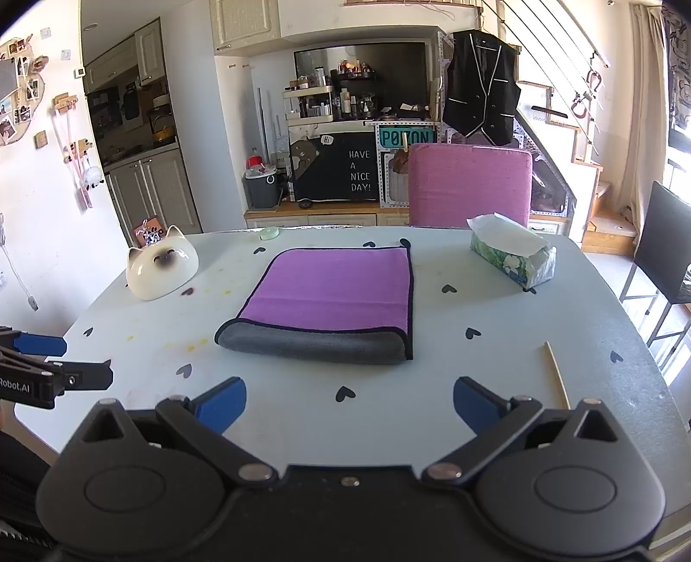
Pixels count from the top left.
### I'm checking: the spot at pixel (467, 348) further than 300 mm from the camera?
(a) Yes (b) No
a

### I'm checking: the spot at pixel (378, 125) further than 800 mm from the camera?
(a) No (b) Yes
b

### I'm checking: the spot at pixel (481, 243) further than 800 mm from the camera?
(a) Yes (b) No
b

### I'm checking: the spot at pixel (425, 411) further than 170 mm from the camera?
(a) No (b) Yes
b

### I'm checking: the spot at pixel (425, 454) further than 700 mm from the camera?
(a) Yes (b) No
b

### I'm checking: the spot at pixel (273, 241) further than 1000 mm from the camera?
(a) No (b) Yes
a

